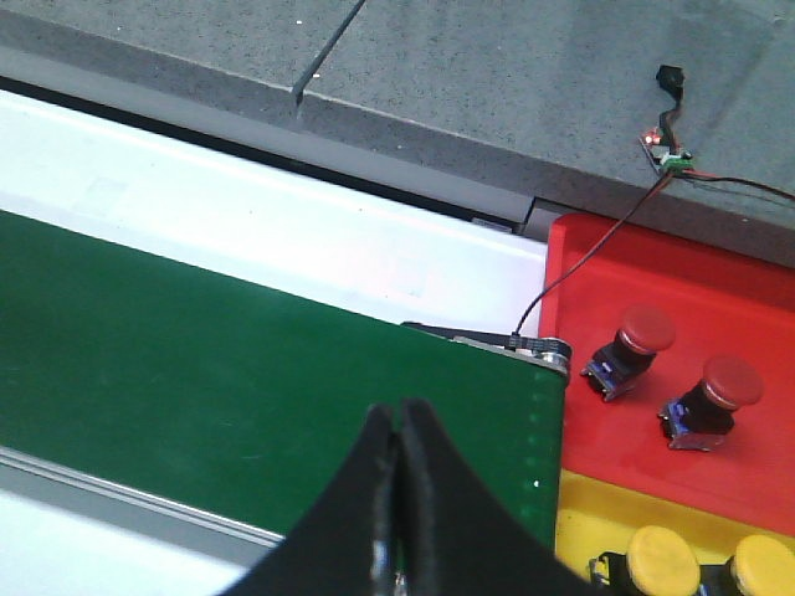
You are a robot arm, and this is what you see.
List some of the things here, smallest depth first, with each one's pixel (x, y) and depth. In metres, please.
- yellow and black cylinder: [656, 560], 0.319 m
- green conveyor belt: [220, 394], 0.353 m
- yellow bin: [595, 518], 0.407 m
- black cable connector: [671, 78], 0.595 m

